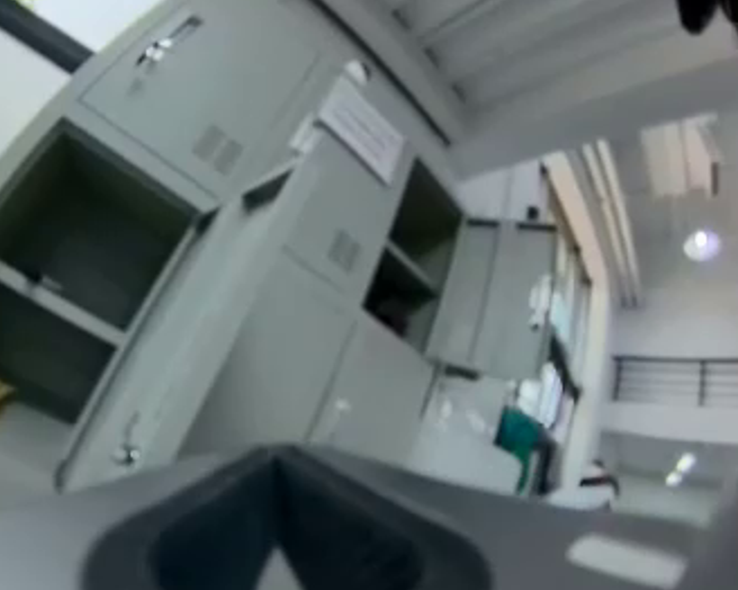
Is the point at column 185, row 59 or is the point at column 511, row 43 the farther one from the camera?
The point at column 511, row 43 is further away.

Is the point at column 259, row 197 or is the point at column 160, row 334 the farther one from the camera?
The point at column 259, row 197 is further away.

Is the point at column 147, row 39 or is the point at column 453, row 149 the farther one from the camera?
The point at column 453, row 149 is further away.

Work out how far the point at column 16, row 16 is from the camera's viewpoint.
That's 542 millimeters.

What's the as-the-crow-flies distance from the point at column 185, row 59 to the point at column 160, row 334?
~450 millimeters

